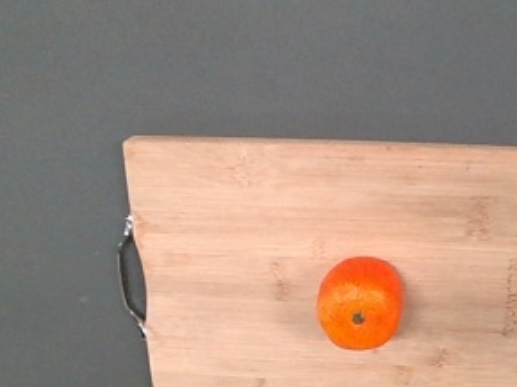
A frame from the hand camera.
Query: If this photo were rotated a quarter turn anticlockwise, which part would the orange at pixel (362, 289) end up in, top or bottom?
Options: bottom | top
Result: top
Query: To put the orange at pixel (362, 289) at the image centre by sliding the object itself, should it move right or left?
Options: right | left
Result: left
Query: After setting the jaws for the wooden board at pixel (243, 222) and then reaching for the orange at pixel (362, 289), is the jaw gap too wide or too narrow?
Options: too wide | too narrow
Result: too wide
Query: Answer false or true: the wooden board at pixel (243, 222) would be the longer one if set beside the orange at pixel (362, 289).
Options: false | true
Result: true
